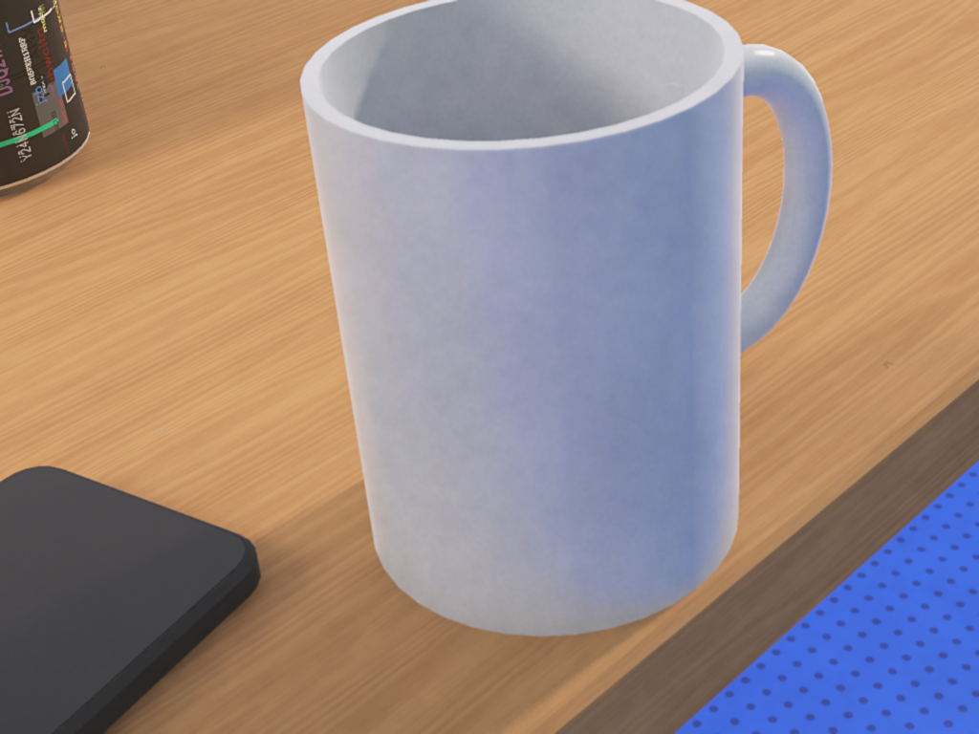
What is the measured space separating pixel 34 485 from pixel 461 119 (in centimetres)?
12.0

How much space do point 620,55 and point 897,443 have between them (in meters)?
0.105

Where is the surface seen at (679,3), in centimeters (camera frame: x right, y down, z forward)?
(3.5, -6.6, 26.8)

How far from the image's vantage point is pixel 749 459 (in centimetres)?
31.3

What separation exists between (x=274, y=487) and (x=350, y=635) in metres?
0.052

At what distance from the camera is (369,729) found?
256mm

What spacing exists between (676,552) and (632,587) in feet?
0.034

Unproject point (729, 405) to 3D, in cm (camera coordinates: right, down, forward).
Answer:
(4.4, 0.7, 27.0)

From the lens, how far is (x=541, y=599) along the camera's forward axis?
26.8 cm

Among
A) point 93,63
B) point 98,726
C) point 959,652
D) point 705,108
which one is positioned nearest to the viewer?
point 705,108

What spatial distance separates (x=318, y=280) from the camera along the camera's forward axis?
15.61 inches

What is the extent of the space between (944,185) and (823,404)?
0.117 metres

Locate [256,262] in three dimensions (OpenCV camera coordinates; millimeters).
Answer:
(-65, -29, 409)

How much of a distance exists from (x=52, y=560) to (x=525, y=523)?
0.099 metres

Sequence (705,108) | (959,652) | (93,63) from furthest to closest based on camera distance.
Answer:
(959,652)
(93,63)
(705,108)

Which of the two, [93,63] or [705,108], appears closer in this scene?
[705,108]

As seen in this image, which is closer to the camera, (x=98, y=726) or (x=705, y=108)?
(x=705, y=108)

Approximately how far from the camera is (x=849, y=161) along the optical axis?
0.431 meters

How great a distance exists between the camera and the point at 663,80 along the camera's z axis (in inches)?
10.91

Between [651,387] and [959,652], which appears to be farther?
[959,652]

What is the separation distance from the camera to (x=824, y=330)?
35.4 centimetres

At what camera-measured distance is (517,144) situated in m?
0.221

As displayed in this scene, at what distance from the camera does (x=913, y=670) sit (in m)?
1.497
